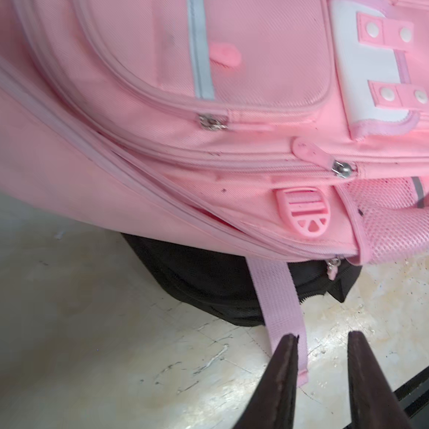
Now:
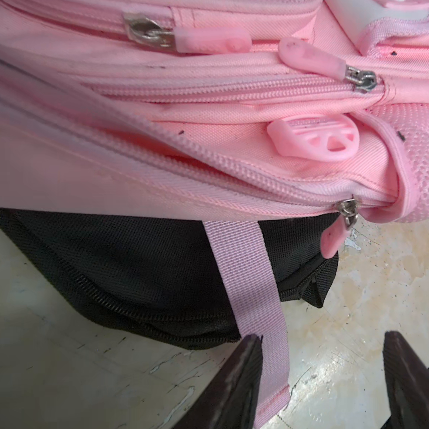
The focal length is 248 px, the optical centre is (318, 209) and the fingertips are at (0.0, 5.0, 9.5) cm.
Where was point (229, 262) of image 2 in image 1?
[262, 280]
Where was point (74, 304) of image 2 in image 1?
[156, 277]
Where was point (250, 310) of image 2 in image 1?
[275, 311]
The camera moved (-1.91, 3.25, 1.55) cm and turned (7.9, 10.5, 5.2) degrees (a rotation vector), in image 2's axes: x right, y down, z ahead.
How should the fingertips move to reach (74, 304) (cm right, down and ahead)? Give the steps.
Match in image 1: (156, 277)
Lens distortion: small
With the camera's turn undone = (156, 277) rotated by (-7.9, -10.5, -5.2) degrees = (79, 351)
Parallax in y = 351 − 304 = 47 px
Pixels from centre = 351 − 209 = 142 px
Depth = (focal length × move down − pixels from centre × move ahead) / parallax = (248 × 3.25 − 142 × 1.55) / 47 = (806 − 220.1) / 47 = 585.9 / 47 = 12.5 cm
Right of the camera ≈ -12.4 cm
Down from the camera ≈ 4.5 cm
From the fingertips = (right, down, depth) − fingertips = (-12.4, 4.5, 12.5) − (0.0, 5.0, 9.5) = (-12.4, -0.5, 3.0) cm
Between the fingers? no
